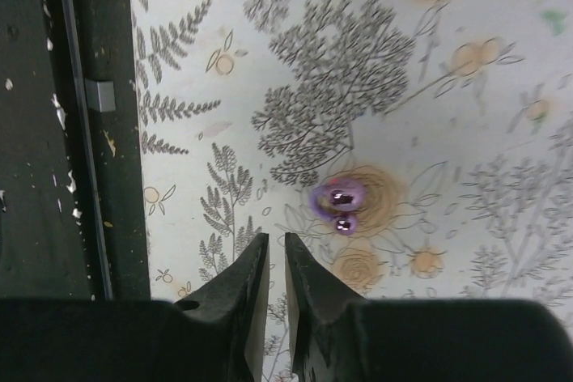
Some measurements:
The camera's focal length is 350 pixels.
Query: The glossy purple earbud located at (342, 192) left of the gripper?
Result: no
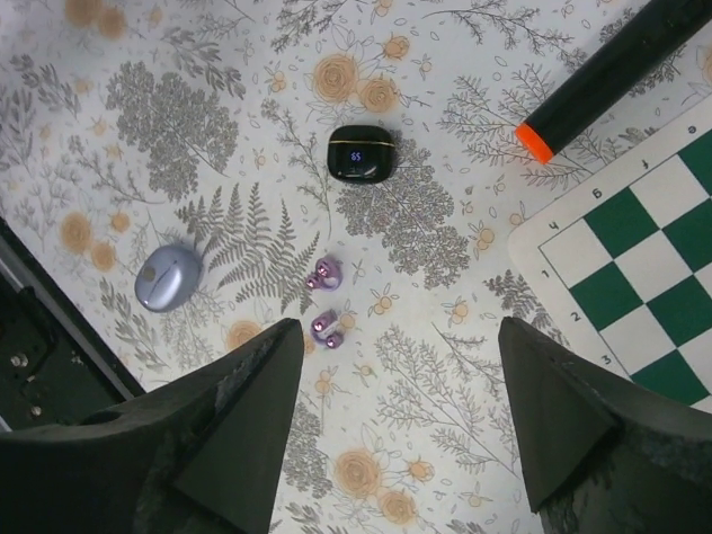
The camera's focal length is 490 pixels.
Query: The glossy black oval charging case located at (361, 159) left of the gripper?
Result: yes
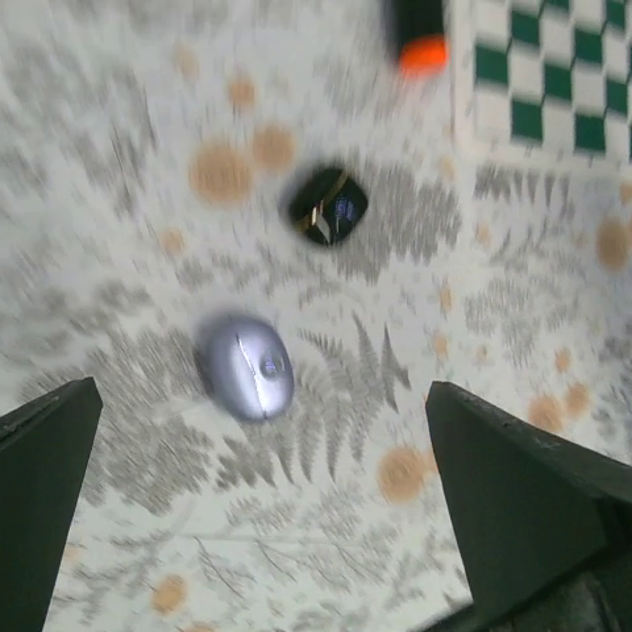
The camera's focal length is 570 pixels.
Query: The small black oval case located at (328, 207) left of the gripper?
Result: no
